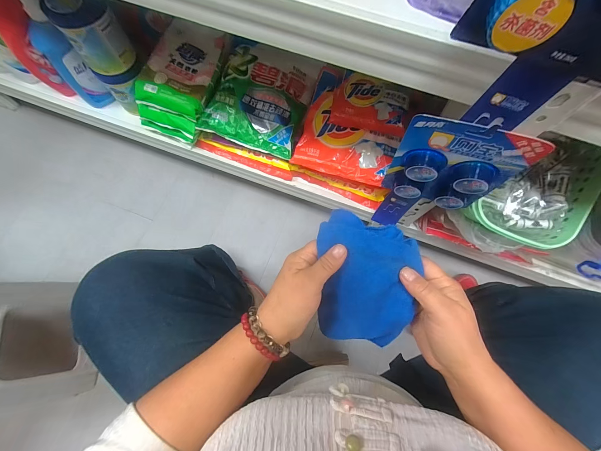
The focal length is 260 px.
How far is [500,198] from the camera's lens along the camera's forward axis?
486 millimetres

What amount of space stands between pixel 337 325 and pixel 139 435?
0.22 meters

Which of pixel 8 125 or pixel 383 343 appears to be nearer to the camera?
pixel 383 343

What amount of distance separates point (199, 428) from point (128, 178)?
87.3cm

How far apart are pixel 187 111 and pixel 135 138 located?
333 mm

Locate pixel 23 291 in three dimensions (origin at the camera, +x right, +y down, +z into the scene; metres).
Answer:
(-0.588, 0.141, 0.561)

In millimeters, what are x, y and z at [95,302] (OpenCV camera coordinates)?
(-249, 94, 321)

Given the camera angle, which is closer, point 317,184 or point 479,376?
point 479,376

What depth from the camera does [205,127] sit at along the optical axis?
667 millimetres

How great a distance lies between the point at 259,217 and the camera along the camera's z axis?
865 mm

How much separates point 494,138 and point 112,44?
76.2 cm

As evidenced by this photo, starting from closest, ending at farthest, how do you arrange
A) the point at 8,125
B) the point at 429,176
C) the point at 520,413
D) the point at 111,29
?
the point at 520,413, the point at 429,176, the point at 111,29, the point at 8,125

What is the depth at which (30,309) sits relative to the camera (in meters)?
0.57

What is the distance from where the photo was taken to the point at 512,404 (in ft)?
0.79

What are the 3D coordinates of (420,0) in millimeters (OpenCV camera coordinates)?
(127, -239, 281)

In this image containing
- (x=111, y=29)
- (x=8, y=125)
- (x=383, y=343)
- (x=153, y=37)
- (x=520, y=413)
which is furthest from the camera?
(x=8, y=125)

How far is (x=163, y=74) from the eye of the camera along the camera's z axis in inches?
25.19

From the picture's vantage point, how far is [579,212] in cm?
47.3

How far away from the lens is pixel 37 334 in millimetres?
573

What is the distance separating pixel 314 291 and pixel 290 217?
60.2cm

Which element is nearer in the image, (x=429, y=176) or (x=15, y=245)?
(x=429, y=176)

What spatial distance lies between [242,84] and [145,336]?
58.0 cm

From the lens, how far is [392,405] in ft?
0.81
